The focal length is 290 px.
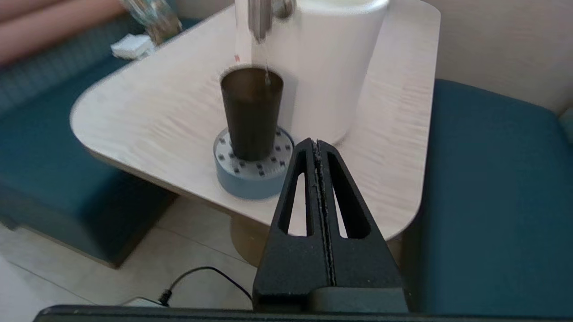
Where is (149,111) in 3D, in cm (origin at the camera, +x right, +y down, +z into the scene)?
(-26.1, -9.5, 54.5)

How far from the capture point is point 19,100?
1.004 metres

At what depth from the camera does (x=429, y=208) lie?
84.8 cm

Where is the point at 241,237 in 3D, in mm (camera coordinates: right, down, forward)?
(-188, 312, 1186)

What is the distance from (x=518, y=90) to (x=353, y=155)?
1.195m

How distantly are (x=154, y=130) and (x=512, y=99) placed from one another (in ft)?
4.729

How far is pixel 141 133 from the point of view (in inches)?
19.85

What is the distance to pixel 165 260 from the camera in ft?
3.662

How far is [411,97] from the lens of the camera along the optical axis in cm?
64.8

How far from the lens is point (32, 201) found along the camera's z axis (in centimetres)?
78.4

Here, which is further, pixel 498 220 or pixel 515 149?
pixel 515 149

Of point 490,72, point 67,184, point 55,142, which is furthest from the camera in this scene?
point 490,72

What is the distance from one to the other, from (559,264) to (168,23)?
5.341ft

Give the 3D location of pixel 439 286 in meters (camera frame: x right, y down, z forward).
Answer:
(0.361, 0.297, 0.675)

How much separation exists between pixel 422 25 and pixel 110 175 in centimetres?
108.6

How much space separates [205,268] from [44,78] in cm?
92.5

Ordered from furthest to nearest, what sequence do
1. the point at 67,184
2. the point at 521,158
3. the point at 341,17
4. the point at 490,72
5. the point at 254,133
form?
the point at 490,72 → the point at 521,158 → the point at 67,184 → the point at 254,133 → the point at 341,17

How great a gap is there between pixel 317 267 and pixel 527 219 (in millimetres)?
1019

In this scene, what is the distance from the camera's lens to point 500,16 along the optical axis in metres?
1.089

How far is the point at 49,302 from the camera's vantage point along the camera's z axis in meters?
1.007

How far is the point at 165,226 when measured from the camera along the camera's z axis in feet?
3.987

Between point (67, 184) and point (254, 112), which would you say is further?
point (67, 184)

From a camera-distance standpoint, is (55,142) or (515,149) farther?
(515,149)
